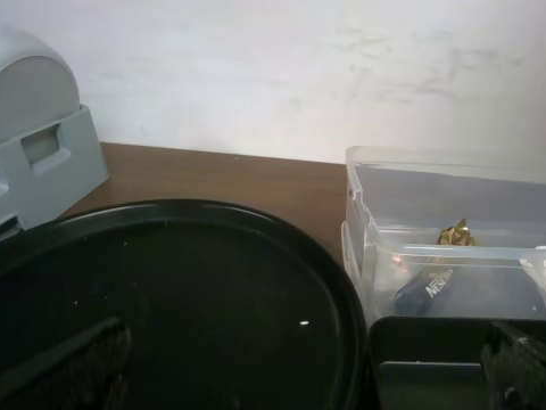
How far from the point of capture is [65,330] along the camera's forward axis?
1.017 ft

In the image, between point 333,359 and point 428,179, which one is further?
point 428,179

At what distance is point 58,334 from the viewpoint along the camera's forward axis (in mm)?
307

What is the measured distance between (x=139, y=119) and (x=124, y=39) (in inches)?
4.91

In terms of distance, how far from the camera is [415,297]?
27.0 centimetres

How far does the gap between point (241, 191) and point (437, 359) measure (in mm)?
334

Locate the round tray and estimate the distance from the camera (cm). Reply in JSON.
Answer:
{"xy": [171, 296], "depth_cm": 34.0}

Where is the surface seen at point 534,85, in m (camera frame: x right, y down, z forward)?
(0.378, -0.173, 0.500)

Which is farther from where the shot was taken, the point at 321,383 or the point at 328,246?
the point at 328,246

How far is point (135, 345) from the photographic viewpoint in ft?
0.971

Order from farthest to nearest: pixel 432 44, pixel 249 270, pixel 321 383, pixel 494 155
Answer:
1. pixel 494 155
2. pixel 432 44
3. pixel 249 270
4. pixel 321 383

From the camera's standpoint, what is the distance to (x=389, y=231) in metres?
0.429

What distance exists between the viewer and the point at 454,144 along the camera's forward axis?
56.4 cm

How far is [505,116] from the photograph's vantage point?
52.9 cm

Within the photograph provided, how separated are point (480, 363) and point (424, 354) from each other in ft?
0.148

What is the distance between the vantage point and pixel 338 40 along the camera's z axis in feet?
1.722

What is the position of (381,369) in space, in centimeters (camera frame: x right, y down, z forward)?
(8.3, 12.6, 27.5)

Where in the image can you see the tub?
[489, 245]

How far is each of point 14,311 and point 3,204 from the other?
0.121 meters
